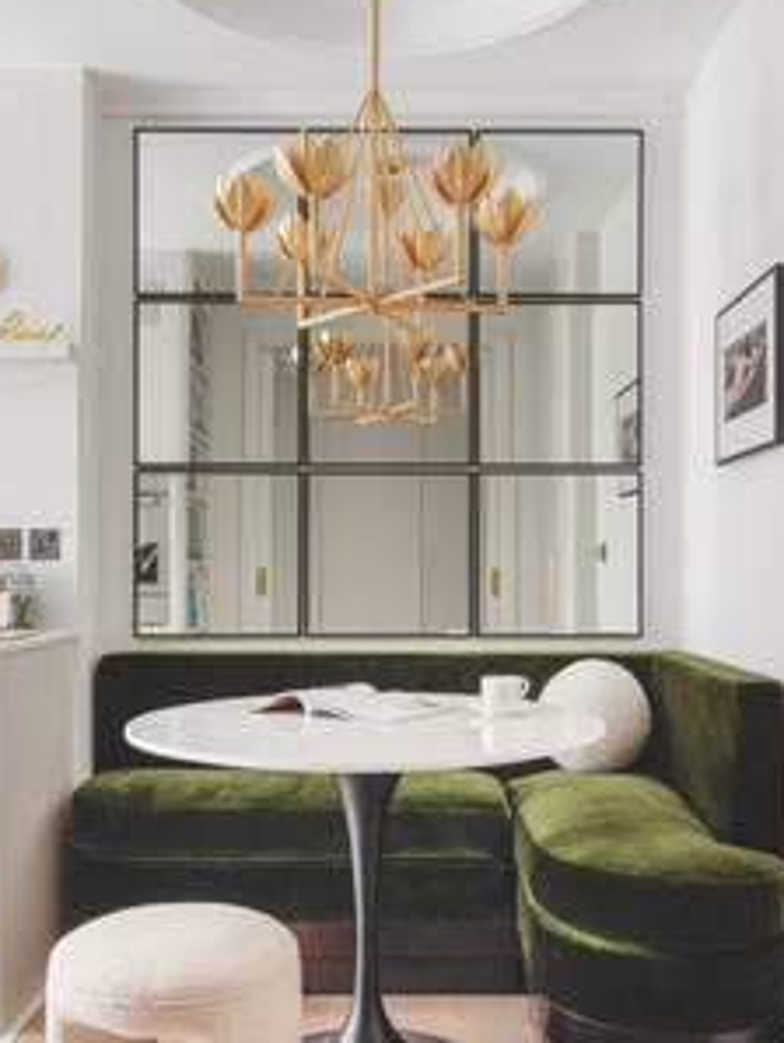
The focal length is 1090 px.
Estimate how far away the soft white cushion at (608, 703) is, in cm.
299.0
